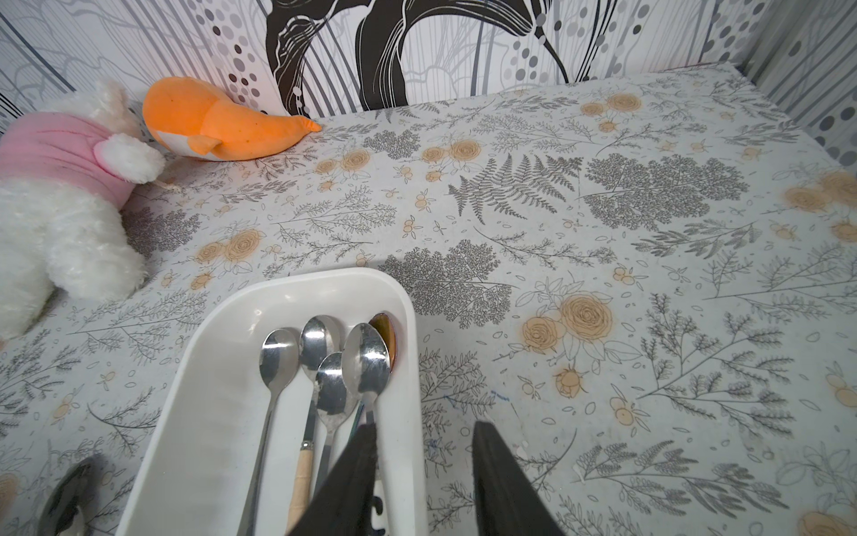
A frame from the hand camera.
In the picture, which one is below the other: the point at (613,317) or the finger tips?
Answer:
The finger tips appear below the point at (613,317) in the picture.
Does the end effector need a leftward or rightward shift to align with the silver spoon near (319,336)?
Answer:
It's left for the silver spoon near (319,336).
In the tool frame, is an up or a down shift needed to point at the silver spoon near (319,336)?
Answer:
Move down.
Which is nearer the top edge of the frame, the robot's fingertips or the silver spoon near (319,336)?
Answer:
The silver spoon near (319,336) is closer to the top edge than the robot's fingertips.
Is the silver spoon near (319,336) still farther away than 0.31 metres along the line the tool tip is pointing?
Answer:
no
